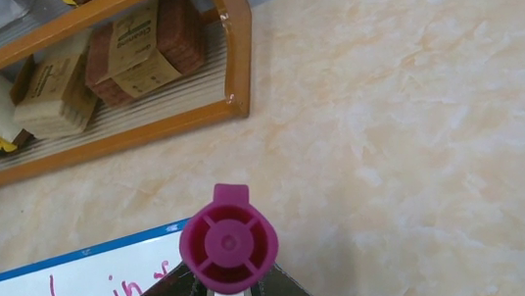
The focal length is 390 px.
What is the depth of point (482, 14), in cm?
35.3
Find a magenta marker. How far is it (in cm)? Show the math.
Position in the image: (229, 244)
Opposite edges: (201, 211), (263, 273)
Apparent span = sqrt((263 - 201)^2 + (273 - 211)^2) = 88 px
Actual span ≈ 1.7 cm
Distance from the camera = focal length * actual span / apparent span = 390 * 1.7 / 88 = 7.5 cm
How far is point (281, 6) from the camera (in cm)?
48.8
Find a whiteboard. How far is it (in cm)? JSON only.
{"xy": [99, 278], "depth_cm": 24.0}
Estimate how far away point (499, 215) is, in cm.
27.4
